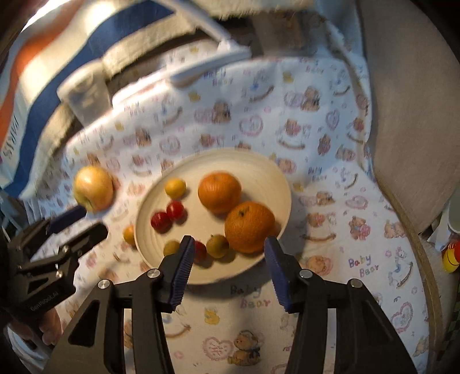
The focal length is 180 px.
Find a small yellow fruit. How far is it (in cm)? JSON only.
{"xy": [174, 187], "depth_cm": 23.5}
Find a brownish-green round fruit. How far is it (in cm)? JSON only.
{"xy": [218, 247], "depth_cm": 16.2}
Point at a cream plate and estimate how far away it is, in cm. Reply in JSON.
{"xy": [264, 183], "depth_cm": 22.0}
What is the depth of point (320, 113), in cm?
21.1
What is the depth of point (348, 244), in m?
0.159
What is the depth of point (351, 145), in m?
0.244
